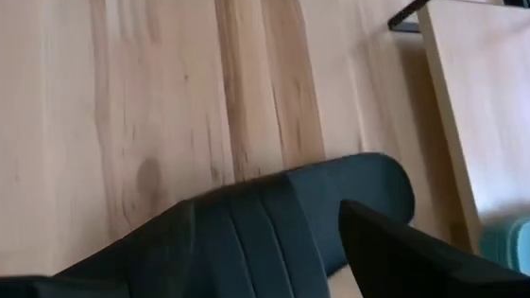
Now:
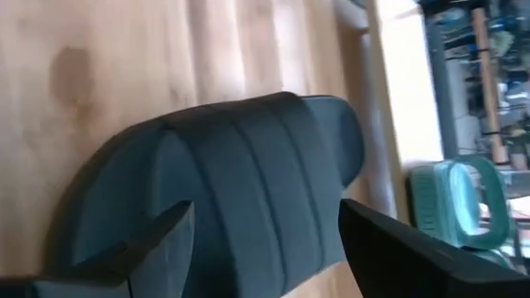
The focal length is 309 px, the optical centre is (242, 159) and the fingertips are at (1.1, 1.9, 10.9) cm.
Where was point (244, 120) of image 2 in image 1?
[234, 204]
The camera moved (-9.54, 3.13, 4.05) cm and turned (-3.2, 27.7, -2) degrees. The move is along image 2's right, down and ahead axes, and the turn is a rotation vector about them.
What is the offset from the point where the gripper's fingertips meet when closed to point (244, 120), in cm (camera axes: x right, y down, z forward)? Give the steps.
Match in image 1: (234, 204)
Lens distortion: small
With the camera's turn undone = (234, 204) rotated by (3.2, -27.7, 2) degrees = (68, 188)
Disparity in x = 68 - 244 = -176 px
Pixels from centre = 68 - 242 = -174 px
Depth = (focal length · move right - pixels from centre · move ahead) / disparity = (309 · (-9.54) - (-174) · 4.05) / (-176) = (-2947.86 - (-704.7)) / (-176) = -2243.16 / (-176) = 12.7 cm
Right of the camera = (x - centre x) · depth / focal length = (244 - 242) · 12.7 / 309 = 0.1 cm
Down from the camera = (y - centre y) · depth / focal length = (120 - 159) · 12.7 / 309 = -1.6 cm
Offset = (right, down, depth) - fingertips = (0.1, -1.6, 12.7) - (1.1, 1.9, 10.9) = (-1.0, -3.5, 1.8) cm
Between the fingers? no
